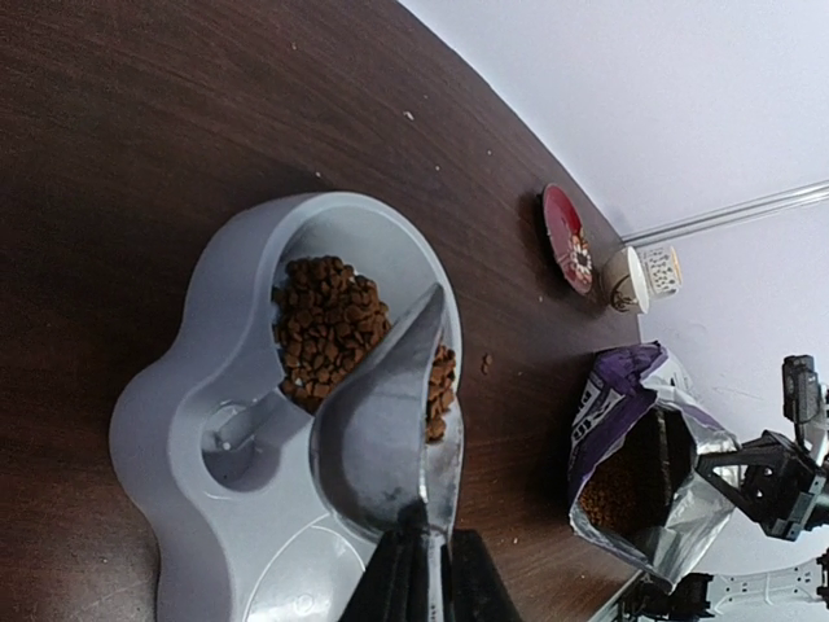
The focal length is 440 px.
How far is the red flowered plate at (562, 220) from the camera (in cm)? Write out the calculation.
Physical size ≈ 15.5 cm
Edges: (551, 186), (584, 294)
Size in pixels = √((584 - 551)² + (294 - 186)²) = 113 px
Depth = focal length · physical size / size in pixels = 440 · 15.5 / 113 = 60.4 cm
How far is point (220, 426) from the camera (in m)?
0.16
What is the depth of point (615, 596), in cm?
55.5
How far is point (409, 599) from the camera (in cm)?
7.0
